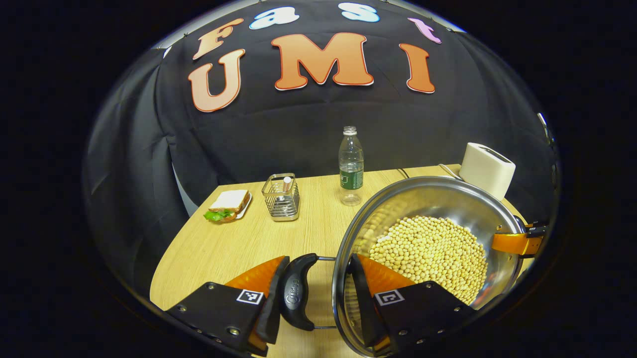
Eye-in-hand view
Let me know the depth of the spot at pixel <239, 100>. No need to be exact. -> ~20 inches.
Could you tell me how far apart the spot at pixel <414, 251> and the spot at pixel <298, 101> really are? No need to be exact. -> ~25 inches.
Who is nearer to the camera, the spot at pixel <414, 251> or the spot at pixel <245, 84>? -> The spot at pixel <414, 251>.
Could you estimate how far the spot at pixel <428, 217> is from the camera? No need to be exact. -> ~8 inches.
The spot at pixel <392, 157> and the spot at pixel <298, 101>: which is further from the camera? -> The spot at pixel <392, 157>.
